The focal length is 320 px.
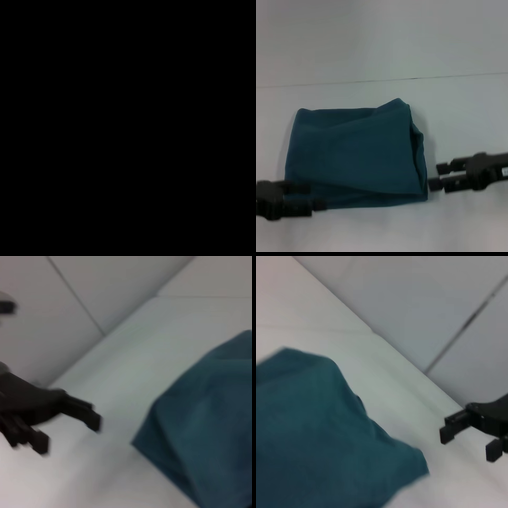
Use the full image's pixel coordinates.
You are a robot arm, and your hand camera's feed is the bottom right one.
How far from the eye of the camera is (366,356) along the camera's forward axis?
694 mm

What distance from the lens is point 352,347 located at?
68.7 cm

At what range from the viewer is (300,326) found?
0.605 metres

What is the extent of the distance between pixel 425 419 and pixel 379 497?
340 mm

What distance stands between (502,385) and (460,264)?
0.991ft

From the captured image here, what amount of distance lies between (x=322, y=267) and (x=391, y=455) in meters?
0.760

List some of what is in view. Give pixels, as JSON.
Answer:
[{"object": "shirt", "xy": [289, 434]}]

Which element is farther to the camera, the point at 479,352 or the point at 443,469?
the point at 479,352

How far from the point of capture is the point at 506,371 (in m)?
0.768

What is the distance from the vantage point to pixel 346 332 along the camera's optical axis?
738 millimetres

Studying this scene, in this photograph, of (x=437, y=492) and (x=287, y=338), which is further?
(x=287, y=338)

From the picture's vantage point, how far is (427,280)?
0.803m

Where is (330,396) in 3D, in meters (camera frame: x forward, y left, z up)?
(0.351, 0.056, -0.015)

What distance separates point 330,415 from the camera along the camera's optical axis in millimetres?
342

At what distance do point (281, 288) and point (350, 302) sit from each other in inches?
9.62

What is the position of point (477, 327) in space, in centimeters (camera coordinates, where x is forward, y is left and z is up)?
(77.7, -22.8, 13.0)

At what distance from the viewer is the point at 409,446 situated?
0.337 metres

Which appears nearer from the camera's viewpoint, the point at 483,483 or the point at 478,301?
the point at 483,483
